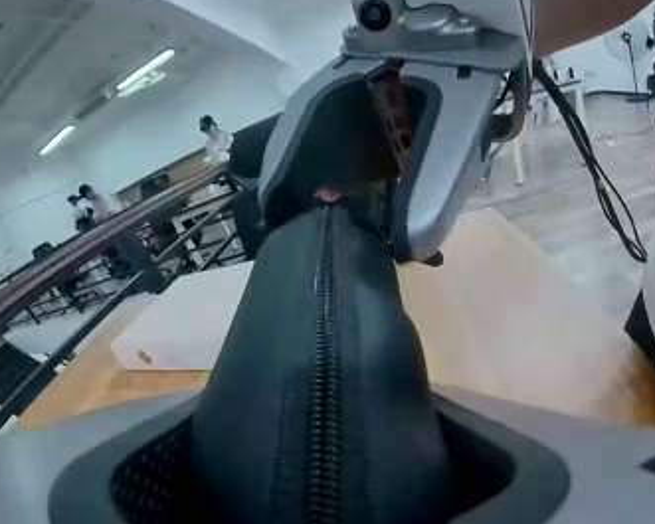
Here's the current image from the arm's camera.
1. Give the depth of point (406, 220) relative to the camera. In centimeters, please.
Roughly 10.4 centimetres.
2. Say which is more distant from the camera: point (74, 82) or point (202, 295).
Point (74, 82).
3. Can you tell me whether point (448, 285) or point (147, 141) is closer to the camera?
Point (448, 285).
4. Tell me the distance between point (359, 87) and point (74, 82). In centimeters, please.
Roughly 521.6 centimetres.
